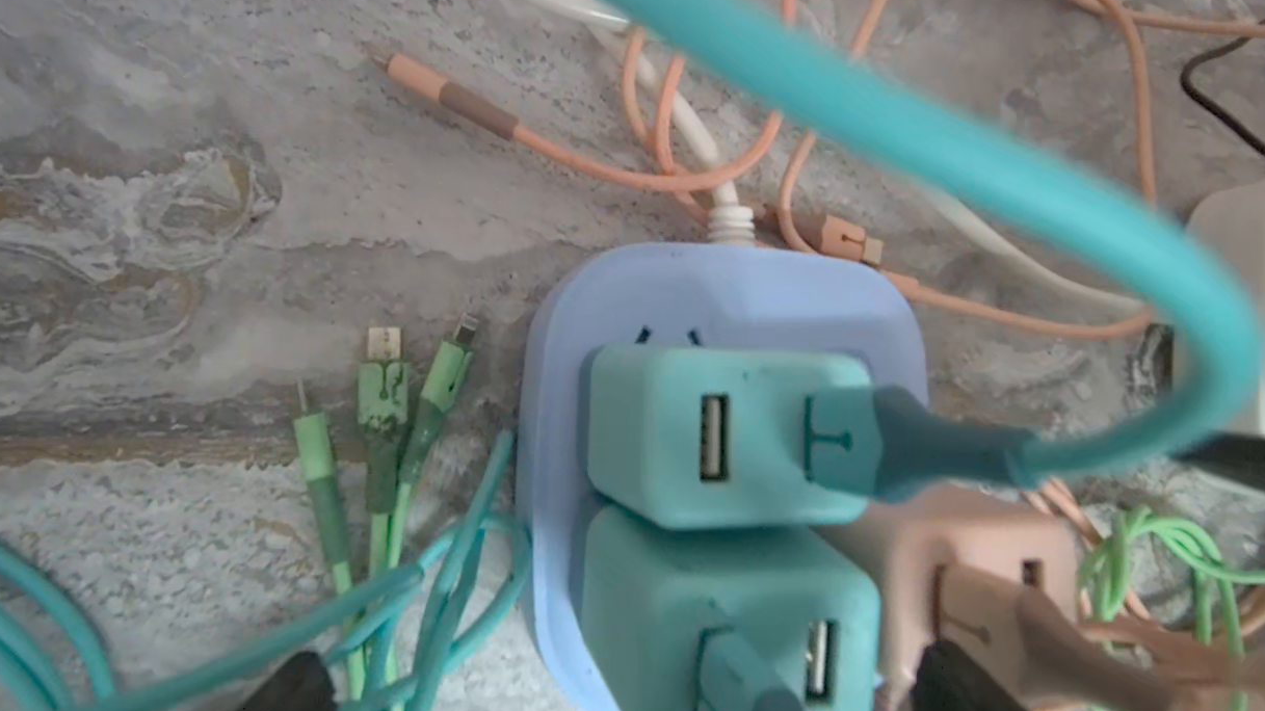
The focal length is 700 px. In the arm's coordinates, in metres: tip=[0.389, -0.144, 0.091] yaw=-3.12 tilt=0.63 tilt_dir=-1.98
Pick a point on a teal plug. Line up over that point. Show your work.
Teal plug: at (666, 585)
Going straight down, the gripper lands at: (548, 575)
Gap right in the image ~ 0.009 m
Gap up in the image ~ 0.009 m
Image right, in the arm's axes = (cos(yaw), sin(yaw)) = (cos(-3.12), sin(-3.12)) = (-1.000, -0.022)
Image up, in the arm's axes = (-sin(yaw), cos(yaw)) = (0.022, -1.000)
Move = gap right * image right + gap up * image up = 0.009 * (-1.000, -0.022) + 0.009 * (0.022, -1.000) = (-0.009, -0.009) m
Target = tip + move = (0.389, -0.144) + (-0.009, -0.009) = (0.380, -0.153) m
Length of the move = sqrt((-0.009)**2 + (-0.009)**2) = 0.013 m
Already lined up (within 0.02 m)? 0.013 < 0.02, so yes
